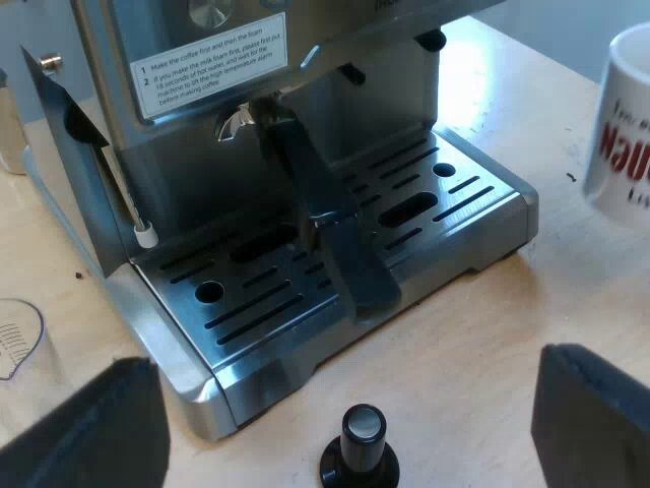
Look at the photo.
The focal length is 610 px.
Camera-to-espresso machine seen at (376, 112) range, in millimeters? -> The camera is 501 millimetres from the espresso machine seen at (376, 112).
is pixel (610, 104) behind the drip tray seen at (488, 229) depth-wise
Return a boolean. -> false
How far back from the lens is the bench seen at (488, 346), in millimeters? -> 459 millimetres, roughly.
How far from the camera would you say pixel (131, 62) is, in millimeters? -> Roughly 224 millimetres from the viewpoint.
